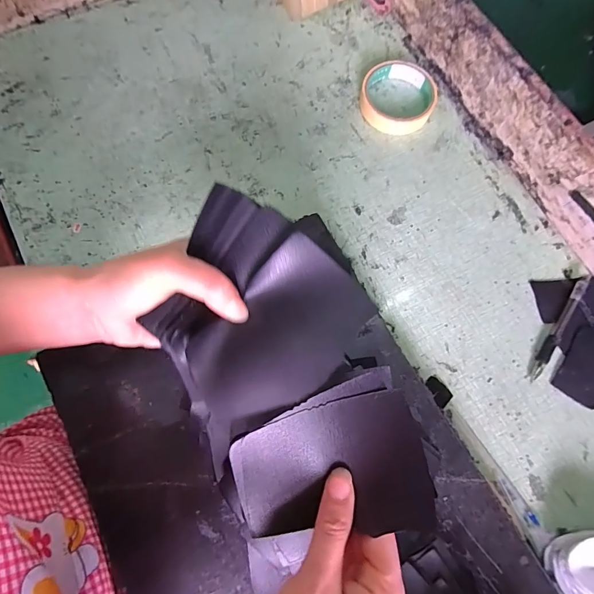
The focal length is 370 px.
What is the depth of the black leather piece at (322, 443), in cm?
21.4
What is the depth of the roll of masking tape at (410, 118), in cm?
43.9
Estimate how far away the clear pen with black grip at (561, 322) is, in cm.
37.5
